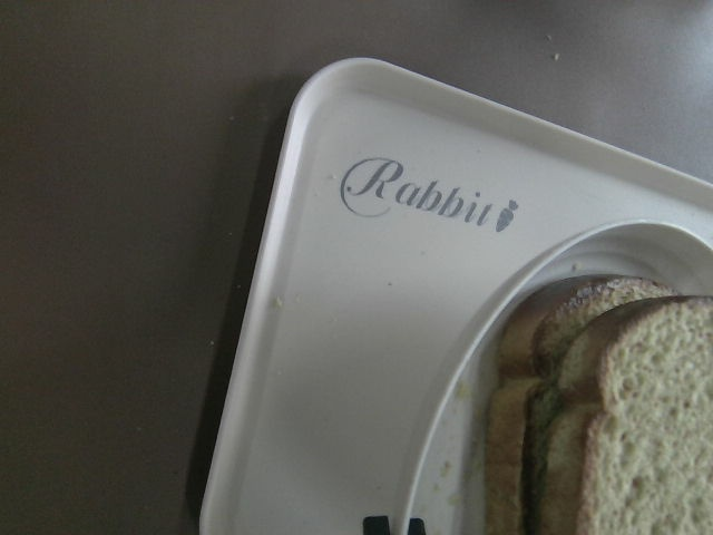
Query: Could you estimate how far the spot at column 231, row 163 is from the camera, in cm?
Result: Approx. 20.6 centimeters
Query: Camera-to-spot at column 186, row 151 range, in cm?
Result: Approx. 20.1 centimeters
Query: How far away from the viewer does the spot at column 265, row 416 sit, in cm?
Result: Approx. 20.9 centimeters
